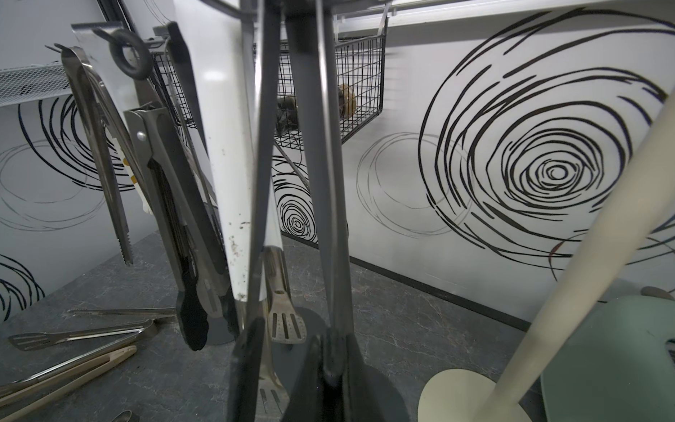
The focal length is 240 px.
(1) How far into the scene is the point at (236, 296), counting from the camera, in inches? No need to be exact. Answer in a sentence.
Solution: The distance between the lens and the point at (236, 296) is 5 inches.
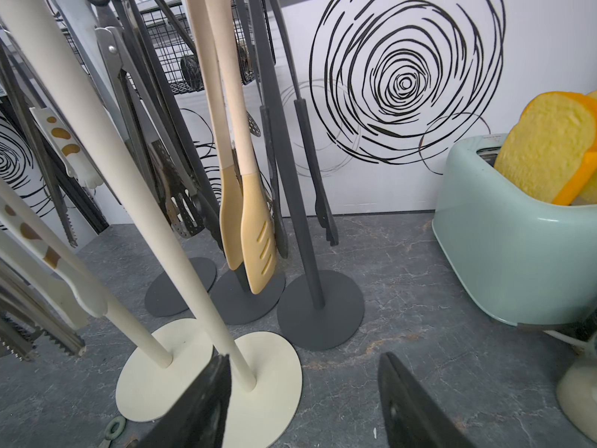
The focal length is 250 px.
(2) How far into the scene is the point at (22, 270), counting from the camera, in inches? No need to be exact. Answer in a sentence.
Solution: The distance between the lens and the point at (22, 270) is 8 inches.
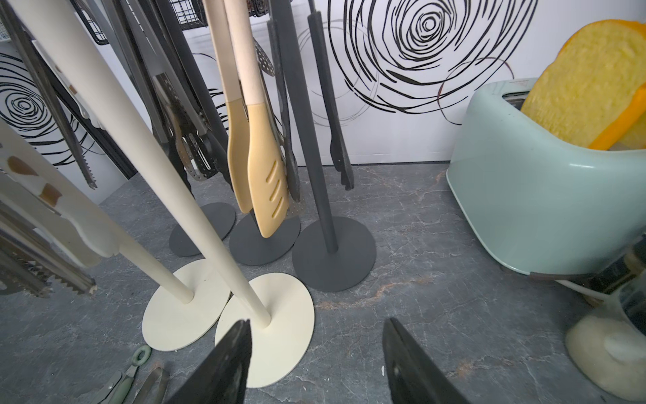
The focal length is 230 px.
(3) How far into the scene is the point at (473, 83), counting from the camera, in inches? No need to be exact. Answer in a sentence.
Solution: The distance between the lens and the point at (473, 83) is 17 inches.
